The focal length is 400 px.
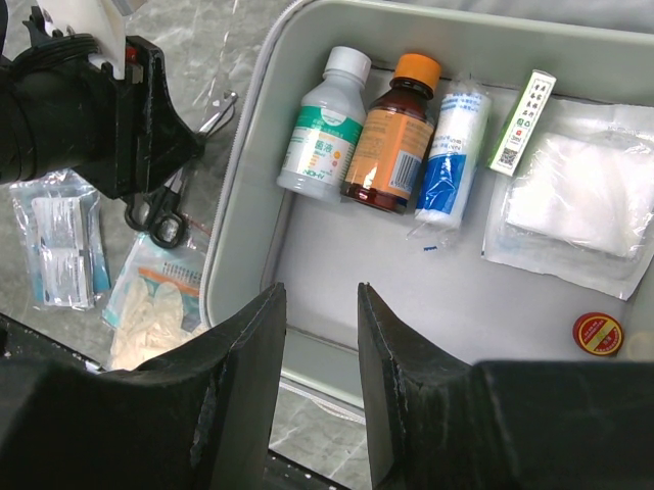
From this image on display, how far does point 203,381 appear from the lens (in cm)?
6.3

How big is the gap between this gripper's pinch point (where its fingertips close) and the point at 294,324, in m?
0.162

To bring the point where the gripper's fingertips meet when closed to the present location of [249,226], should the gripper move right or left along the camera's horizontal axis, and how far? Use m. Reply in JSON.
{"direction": "left", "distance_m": 0.050}

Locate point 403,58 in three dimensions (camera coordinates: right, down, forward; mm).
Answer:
(43, -118, 255)

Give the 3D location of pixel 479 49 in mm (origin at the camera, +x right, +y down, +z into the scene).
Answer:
(83, -111, 229)

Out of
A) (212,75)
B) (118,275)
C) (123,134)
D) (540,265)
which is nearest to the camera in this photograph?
(123,134)

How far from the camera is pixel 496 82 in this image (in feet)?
0.842

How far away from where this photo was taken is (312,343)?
28.6 cm

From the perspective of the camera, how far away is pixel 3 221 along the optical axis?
0.405m

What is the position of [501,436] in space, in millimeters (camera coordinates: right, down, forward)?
(13, 15, 30)

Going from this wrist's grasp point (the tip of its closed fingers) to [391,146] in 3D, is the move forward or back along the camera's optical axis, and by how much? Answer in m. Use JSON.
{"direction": "forward", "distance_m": 0.095}

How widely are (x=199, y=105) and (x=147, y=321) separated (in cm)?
19.0

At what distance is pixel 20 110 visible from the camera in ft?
0.623

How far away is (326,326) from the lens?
29.7cm

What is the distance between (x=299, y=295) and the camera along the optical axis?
30.3cm

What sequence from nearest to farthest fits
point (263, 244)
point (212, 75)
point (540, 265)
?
point (540, 265)
point (263, 244)
point (212, 75)

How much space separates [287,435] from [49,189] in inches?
12.02

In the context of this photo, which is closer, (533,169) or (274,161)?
(533,169)

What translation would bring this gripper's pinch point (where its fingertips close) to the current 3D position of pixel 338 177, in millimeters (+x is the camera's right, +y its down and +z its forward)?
(8, -61, 113)

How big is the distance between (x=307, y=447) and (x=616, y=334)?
0.228m

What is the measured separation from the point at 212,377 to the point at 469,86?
23.8 cm

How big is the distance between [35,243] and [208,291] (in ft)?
0.877

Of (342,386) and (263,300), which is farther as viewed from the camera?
(342,386)

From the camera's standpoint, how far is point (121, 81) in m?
0.214

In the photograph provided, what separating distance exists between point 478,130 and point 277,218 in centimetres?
14.9

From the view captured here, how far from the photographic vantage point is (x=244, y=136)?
23.5cm

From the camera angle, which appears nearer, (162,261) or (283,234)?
(283,234)
